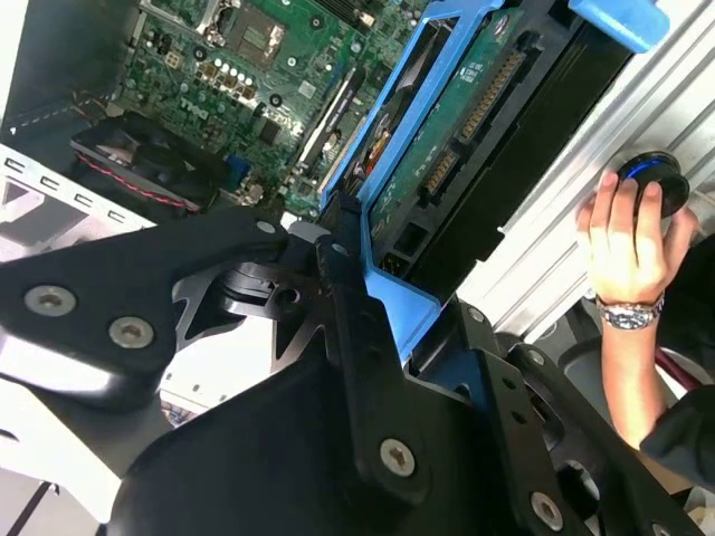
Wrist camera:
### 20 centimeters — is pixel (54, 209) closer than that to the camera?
no

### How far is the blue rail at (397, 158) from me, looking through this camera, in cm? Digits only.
14.7

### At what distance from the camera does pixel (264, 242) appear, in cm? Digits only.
10.4

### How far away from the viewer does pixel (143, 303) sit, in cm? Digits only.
7.3

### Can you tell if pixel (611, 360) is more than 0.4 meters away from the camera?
yes

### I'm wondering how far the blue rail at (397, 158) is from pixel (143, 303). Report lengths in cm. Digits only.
9.9

